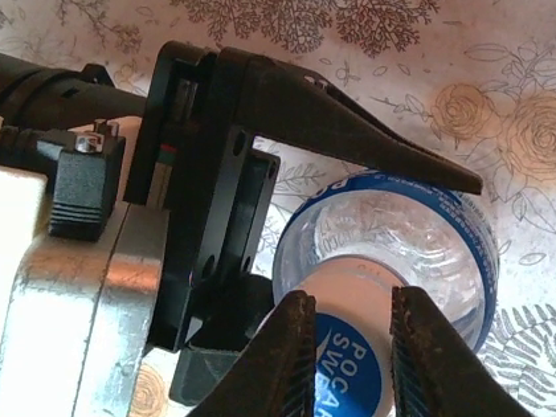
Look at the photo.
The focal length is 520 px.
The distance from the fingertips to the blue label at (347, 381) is 12 millimetres.
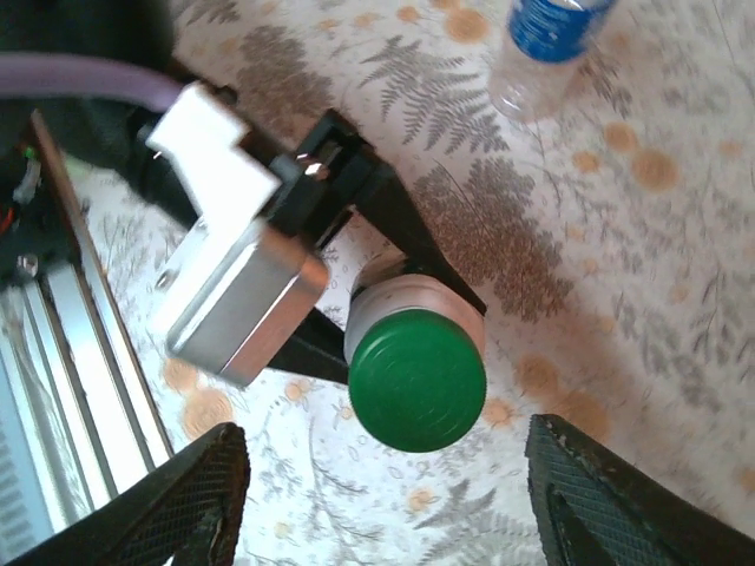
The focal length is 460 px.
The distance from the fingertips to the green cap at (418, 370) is 34 millimetres.
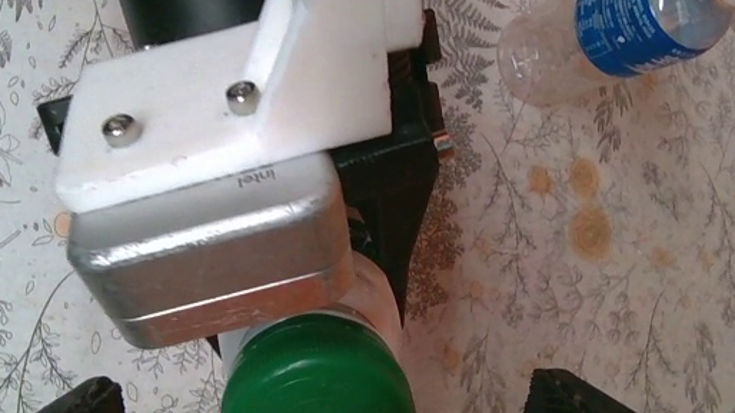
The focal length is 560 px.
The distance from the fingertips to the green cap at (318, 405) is 10 millimetres.
